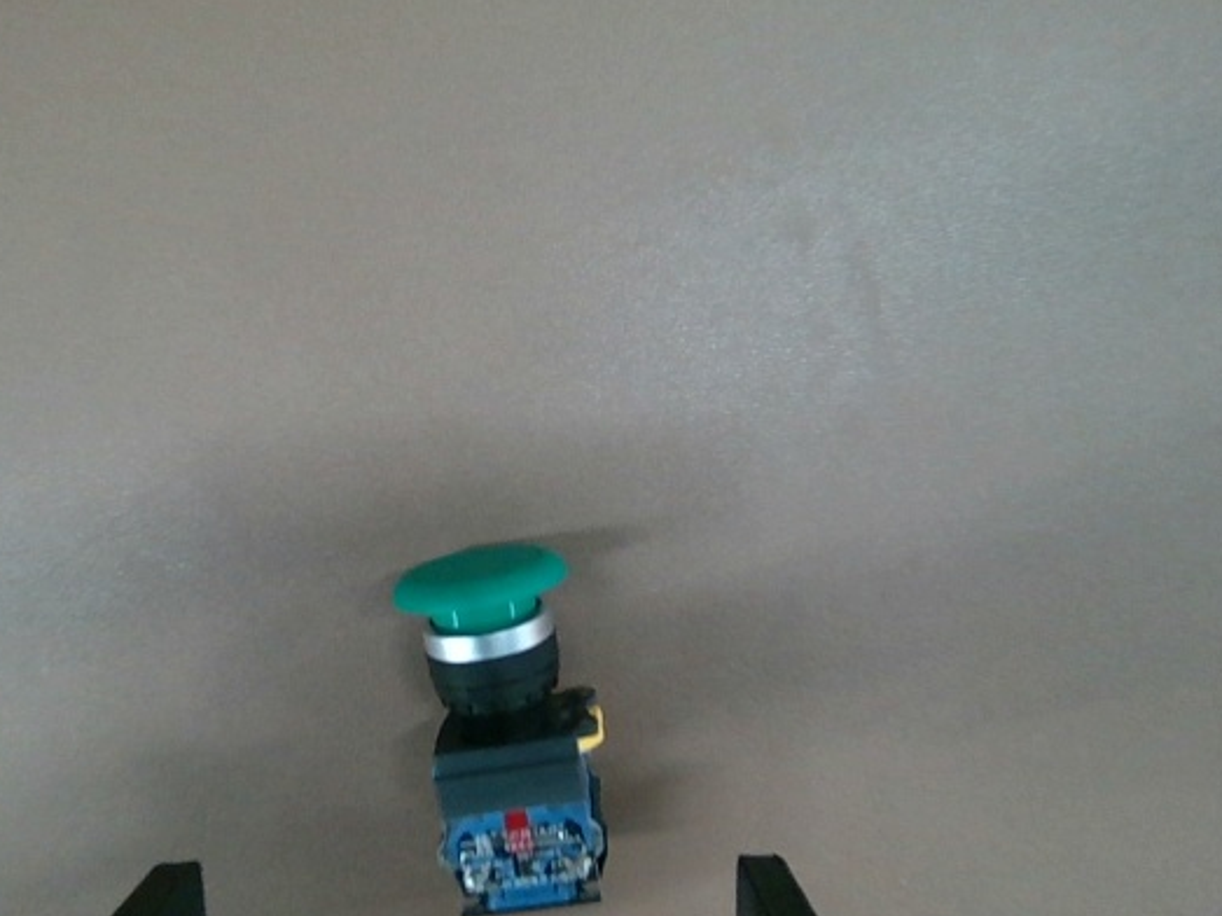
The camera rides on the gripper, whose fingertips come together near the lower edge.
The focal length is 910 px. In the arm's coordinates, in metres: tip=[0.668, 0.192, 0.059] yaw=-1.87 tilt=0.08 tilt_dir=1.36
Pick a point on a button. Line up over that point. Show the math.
Button: pixel (503, 730)
Spot straight below the gripper: (490, 808)
Gap right in the image ~ 0.003 m
Gap up in the image ~ 0.015 m
Image right, in the arm's axes = (cos(yaw), sin(yaw)) = (cos(-1.87), sin(-1.87)) = (-0.295, -0.956)
Image up, in the arm's axes = (-sin(yaw), cos(yaw)) = (0.956, -0.295)
Move = gap right * image right + gap up * image up = 0.003 * (-0.295, -0.956) + 0.015 * (0.956, -0.295) = (0.013, -0.007) m
Target = tip + move = (0.668, 0.192) + (0.013, -0.007) = (0.681, 0.185) m
Length of the move = sqrt(0.013**2 + (-0.007)**2) = 0.015 m
Lined up to begin with (within 0.02 m)? 0.015 < 0.02, so yes
